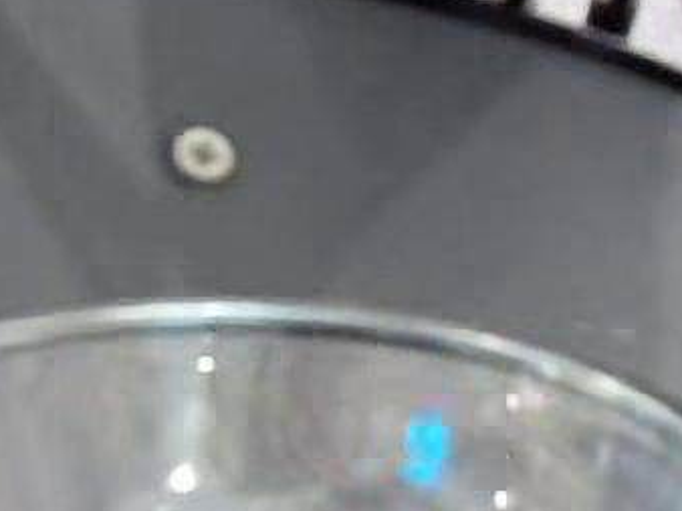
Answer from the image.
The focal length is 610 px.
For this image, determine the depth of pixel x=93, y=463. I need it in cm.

17 cm

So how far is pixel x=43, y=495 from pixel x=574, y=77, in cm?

16 cm

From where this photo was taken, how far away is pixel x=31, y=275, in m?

0.15 m

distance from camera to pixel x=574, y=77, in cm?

10 cm

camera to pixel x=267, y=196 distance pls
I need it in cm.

13 cm

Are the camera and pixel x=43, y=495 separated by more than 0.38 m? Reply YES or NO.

NO

